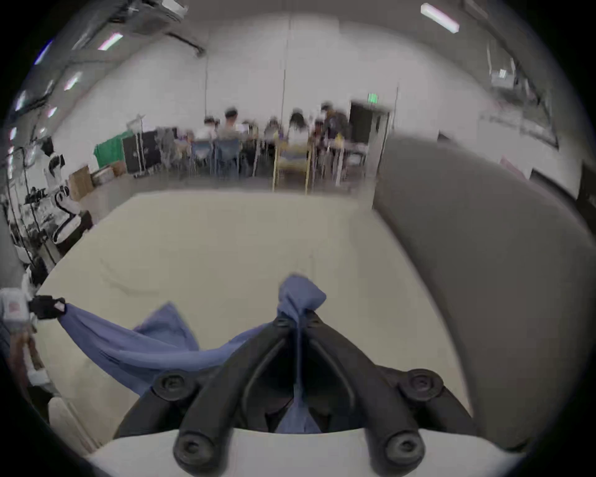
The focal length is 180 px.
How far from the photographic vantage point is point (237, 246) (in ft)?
2.23

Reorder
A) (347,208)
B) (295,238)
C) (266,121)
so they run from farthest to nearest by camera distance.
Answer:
(266,121), (347,208), (295,238)

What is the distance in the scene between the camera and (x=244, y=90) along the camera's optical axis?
13.157ft

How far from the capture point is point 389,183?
0.91 m

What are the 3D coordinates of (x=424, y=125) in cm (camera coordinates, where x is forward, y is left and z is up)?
(441.6, -456.8, 409.6)

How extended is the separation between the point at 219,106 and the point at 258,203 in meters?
5.61

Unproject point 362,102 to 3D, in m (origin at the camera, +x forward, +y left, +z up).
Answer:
(4.237, -2.028, 4.291)

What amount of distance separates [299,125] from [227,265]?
8.055 feet

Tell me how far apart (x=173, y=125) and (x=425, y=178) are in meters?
7.26

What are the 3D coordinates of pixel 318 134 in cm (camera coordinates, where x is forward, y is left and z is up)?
(354.5, -47.7, 236.7)

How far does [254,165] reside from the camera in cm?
312.5

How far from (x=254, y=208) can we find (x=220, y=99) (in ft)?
18.71

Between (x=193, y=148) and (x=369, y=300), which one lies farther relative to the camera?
(x=193, y=148)

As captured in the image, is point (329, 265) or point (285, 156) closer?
point (329, 265)

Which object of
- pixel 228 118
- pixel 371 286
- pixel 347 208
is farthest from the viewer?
pixel 228 118

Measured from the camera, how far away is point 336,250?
2.330ft

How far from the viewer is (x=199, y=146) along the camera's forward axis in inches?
103.20

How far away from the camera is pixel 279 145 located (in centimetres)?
231.7

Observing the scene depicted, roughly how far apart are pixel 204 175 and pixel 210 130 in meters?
1.06

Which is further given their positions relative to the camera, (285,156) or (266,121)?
(266,121)

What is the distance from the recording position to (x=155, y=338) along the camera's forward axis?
319 millimetres

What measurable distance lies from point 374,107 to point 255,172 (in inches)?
176.68

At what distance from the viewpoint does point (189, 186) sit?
2.75m
